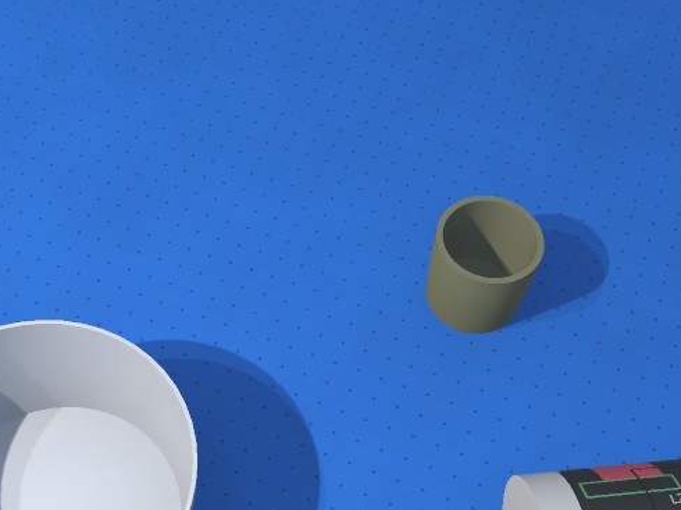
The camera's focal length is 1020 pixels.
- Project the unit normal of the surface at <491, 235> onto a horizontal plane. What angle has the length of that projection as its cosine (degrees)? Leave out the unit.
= 2
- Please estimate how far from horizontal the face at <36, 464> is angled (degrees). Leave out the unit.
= 0
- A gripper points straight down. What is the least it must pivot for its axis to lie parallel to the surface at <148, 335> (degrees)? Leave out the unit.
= 90
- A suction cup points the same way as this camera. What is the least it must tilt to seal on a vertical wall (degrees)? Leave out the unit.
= 56
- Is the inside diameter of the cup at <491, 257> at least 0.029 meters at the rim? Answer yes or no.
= yes
